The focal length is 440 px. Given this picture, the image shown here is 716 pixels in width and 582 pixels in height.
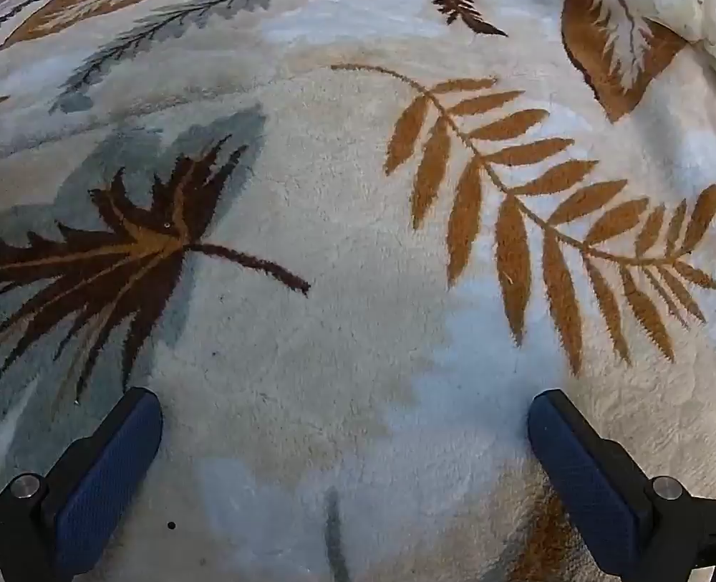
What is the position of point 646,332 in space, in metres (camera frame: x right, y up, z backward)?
(0.094, -0.015, -0.122)

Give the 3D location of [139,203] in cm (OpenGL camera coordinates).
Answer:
(-7.8, 3.1, -14.2)

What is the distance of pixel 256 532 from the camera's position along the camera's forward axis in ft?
0.288

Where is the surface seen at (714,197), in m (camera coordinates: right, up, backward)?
(0.168, 0.040, -0.152)

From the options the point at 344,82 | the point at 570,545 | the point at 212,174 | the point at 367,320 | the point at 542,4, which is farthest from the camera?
the point at 542,4

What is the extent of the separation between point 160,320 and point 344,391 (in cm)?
5.7

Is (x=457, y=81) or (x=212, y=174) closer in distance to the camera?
(x=212, y=174)

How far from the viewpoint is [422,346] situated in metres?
0.116

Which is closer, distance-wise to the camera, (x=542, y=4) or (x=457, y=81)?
(x=457, y=81)

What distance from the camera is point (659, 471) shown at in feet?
0.311

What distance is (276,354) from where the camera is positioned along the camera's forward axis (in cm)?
11.3

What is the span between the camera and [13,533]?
0.158 ft

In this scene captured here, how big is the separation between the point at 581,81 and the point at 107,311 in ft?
0.846

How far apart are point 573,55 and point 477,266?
0.645ft

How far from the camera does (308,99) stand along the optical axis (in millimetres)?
170

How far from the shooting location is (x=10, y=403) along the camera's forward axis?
0.318 feet

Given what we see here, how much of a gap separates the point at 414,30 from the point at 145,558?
0.259m

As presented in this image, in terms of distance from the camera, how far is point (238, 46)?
19.4 centimetres

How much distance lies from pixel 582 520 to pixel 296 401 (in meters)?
0.073

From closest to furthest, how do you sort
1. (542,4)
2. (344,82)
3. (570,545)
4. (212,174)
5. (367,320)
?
1. (570,545)
2. (367,320)
3. (212,174)
4. (344,82)
5. (542,4)

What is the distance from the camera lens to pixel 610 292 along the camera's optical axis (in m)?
0.130

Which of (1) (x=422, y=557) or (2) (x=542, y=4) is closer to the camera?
(1) (x=422, y=557)

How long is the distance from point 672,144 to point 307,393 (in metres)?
0.207
